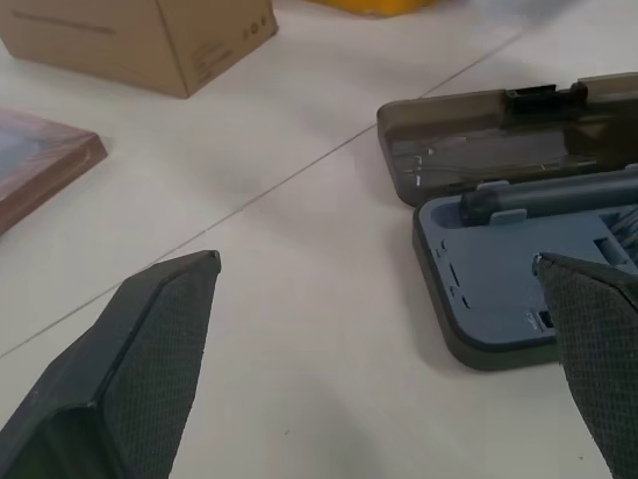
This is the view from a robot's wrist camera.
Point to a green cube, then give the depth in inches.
I don't see a green cube.
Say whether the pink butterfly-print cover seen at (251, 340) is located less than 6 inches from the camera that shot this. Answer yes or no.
This image doesn't seem to have a pink butterfly-print cover in it.
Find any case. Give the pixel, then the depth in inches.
(570, 266), 3.4 inches
